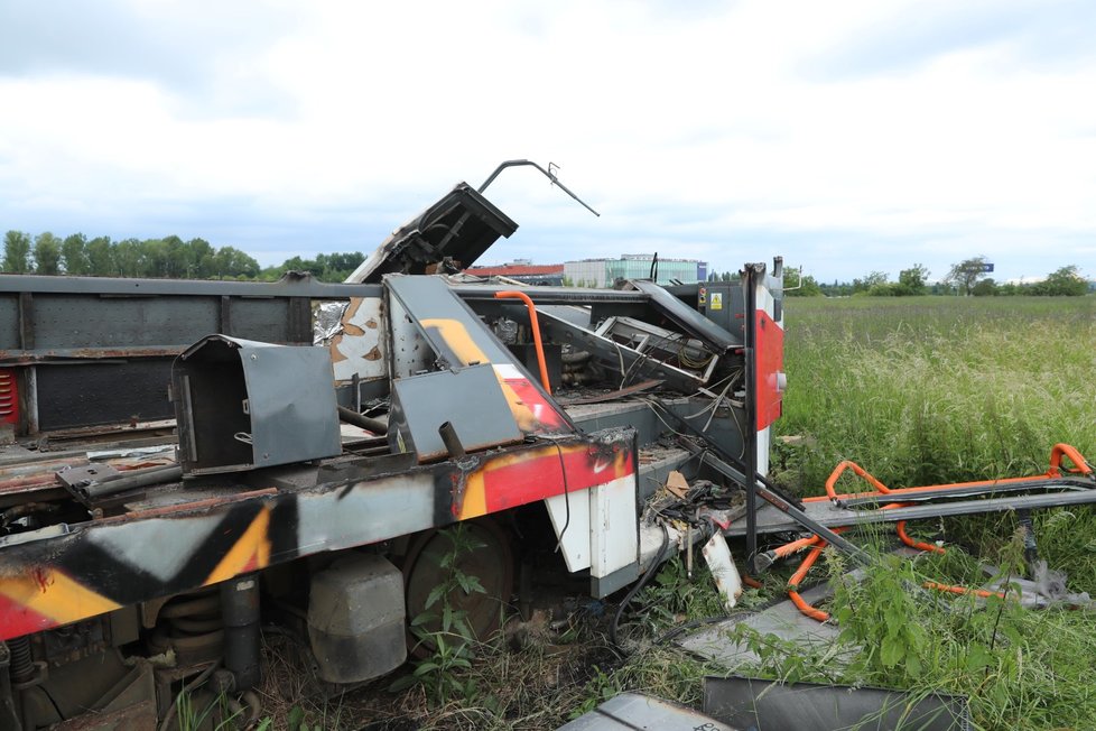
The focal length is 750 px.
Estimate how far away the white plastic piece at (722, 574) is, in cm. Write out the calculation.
Opposite edges: (710, 538), (736, 603)
Actual size ~ 35.6 cm
Size in pixels = sqrt((736 - 710)**2 + (603 - 538)**2) = 70 px
Distance from the camera = focal length * actual size / size in pixels = 750 * 35.6 / 70 = 381.4 cm
